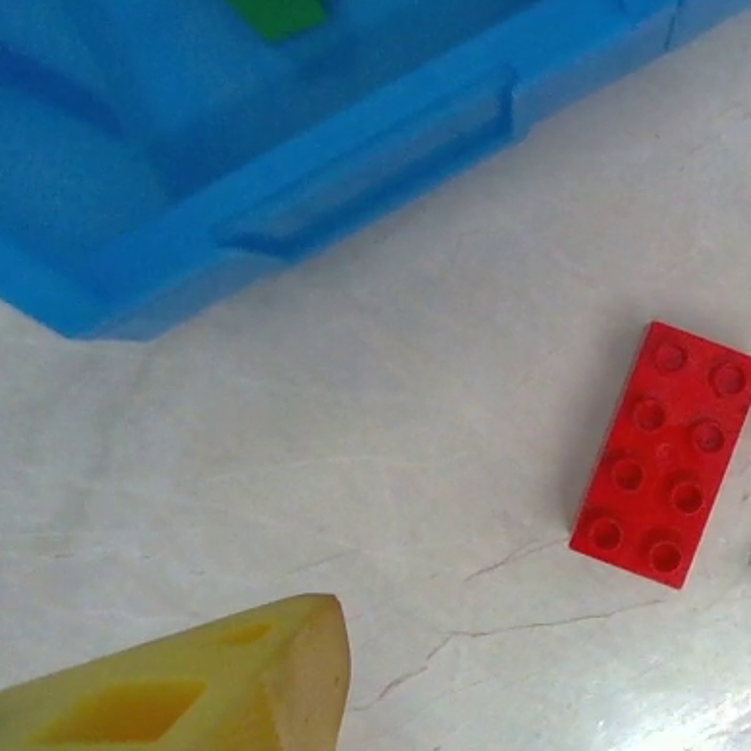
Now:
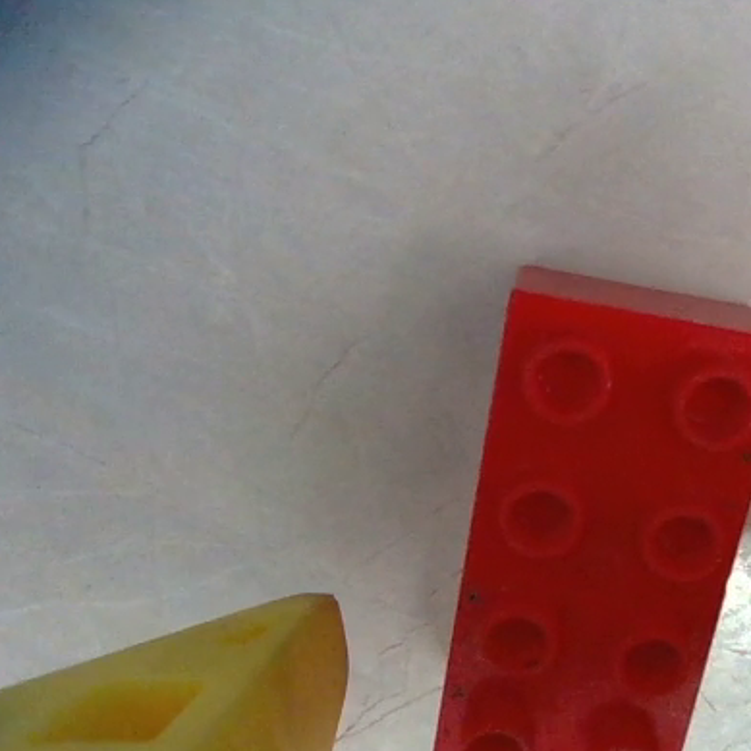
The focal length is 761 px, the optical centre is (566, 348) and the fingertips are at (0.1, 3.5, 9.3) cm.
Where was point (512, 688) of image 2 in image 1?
[617, 507]
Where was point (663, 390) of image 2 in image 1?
[709, 369]
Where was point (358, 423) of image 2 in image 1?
[553, 382]
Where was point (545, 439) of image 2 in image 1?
[657, 380]
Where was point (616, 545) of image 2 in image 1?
[680, 435]
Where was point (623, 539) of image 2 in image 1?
[683, 432]
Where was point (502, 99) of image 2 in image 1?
[651, 246]
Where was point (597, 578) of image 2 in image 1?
[669, 450]
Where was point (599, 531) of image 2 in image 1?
[673, 427]
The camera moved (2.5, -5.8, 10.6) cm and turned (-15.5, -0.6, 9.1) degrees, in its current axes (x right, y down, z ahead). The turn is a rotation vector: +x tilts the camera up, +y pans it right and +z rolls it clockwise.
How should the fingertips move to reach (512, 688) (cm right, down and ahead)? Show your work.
Same point in image 1: (617, 507)
Lens distortion: small
With the camera's turn undone = (617, 507) rotated by (15.5, 0.6, -9.1) degrees = (632, 289)
Shift in y = 289 - 688 = -399 px
Pixels from centre = 289 - 348 = -59 px
Depth = (focal length · move down - pixels from centre · move ahead) / shift = (761 · (-5.8) - (-59) · 10.6) / (-399) = (-4413.8 - (-625.4)) / (-399) = -3788.4 / (-399) = 9.5 cm
Right of the camera = (x - centre x) · depth / focal length = (512 - 566) · 9.5 / 761 = -0.7 cm
Down from the camera = (y - centre y) · depth / focal length = (688 - 348) · 9.5 / 761 = 4.2 cm
Offset = (right, down, depth) - fingertips = (-0.7, 4.2, 9.5) - (0.1, 3.5, 9.3) = (-0.8, 0.7, 0.2) cm
Is that point where the fingertips would close? yes
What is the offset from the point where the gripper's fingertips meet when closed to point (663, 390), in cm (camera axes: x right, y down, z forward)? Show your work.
Same point in image 1: (709, 369)
Lens distortion: small
With the camera's turn undone = (709, 369) rotated by (15.5, 0.6, -9.1) degrees = (707, 135)
Shift in y = 135 - 390 = -255 px
Pixels from centre = 135 - 348 = -213 px
Depth = (focal length · move down - pixels from centre · move ahead) / shift = (761 · (-5.8) - (-213) · 10.6) / (-255) = (-4413.8 - (-2257.8)) / (-255) = -2156 / (-255) = 8.5 cm
Right of the camera = (x - centre x) · depth / focal length = (663 - 566) · 8.5 / 761 = 1.1 cm
Down from the camera = (y - centre y) · depth / focal length = (390 - 348) · 8.5 / 761 = 0.5 cm
Offset = (right, down, depth) - fingertips = (1.1, 0.5, 8.5) - (0.1, 3.5, 9.3) = (1.0, -3.0, -0.8) cm
Is that point where the fingertips would close? no
